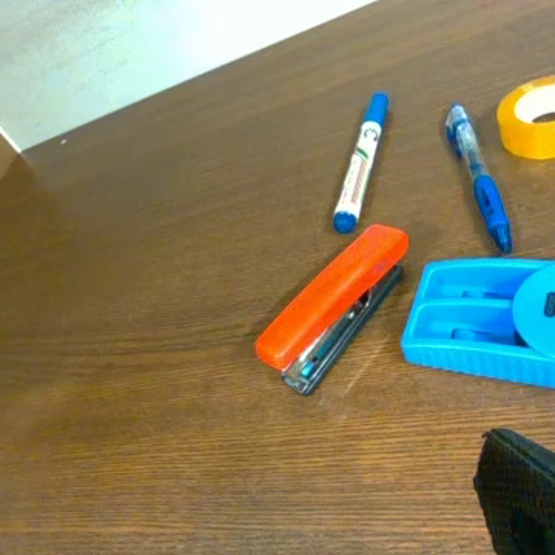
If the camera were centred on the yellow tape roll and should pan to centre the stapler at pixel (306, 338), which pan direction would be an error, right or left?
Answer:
Right
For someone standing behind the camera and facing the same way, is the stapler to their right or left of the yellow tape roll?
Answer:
Left
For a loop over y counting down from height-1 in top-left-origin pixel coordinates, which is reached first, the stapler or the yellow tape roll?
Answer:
The stapler
